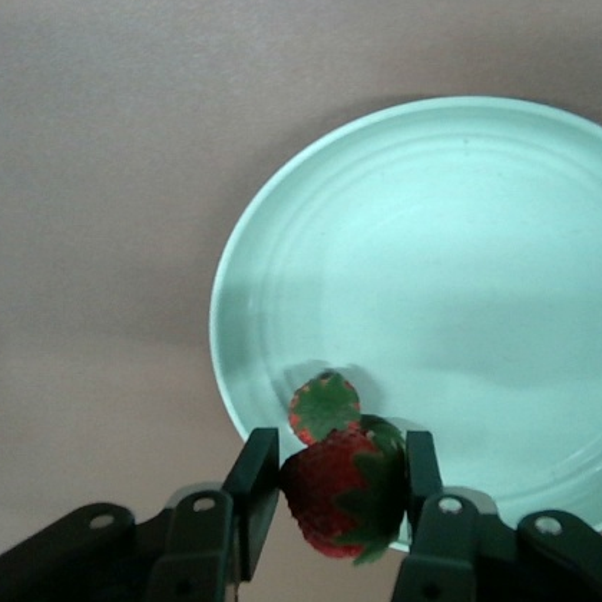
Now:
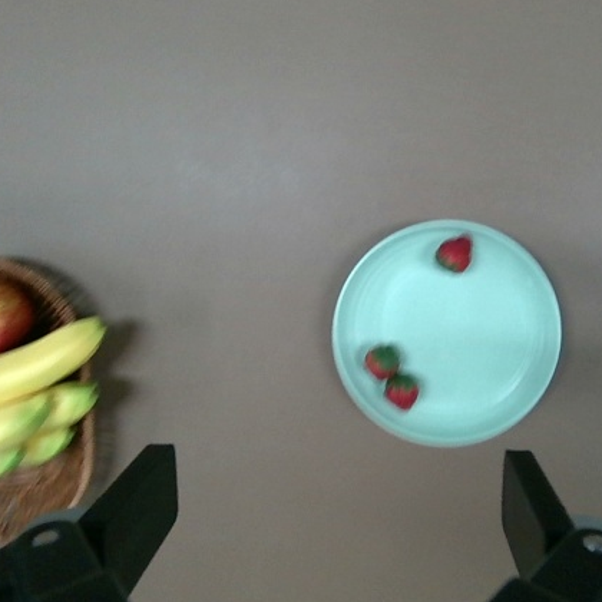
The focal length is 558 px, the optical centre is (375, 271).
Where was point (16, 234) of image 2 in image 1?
out of view
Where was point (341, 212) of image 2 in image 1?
[202, 91]
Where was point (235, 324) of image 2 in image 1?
[43, 338]
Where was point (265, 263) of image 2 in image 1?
[67, 216]
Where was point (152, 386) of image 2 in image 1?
out of view
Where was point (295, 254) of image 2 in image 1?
[123, 194]
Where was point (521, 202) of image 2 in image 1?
out of view
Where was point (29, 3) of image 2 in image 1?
out of view
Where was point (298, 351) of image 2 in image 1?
[171, 382]
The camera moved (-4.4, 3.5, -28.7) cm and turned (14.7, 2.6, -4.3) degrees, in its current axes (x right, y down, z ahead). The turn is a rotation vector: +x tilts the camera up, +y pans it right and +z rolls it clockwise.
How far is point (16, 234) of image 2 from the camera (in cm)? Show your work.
Same point in image 1: out of view, so can't triangulate
Estimated depth ≈ 54.0 cm
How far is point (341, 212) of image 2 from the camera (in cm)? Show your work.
Same point in image 1: (202, 91)
Lens distortion: small
Without the rotation = (202, 91) rotated by (-14.7, -2.6, 4.3) degrees = (192, 226)
Shift in x = 192 - 341 = -149 px
Pixels from centre = 192 - 375 = -183 px
Depth = (focal length · move right - pixels from centre · move ahead) / shift = (558 · (-4.4) - (-183) · (-28.7)) / (-149) = (-2455.2 - 5252.1) / (-149) = -7707.3 / (-149) = 51.7 cm
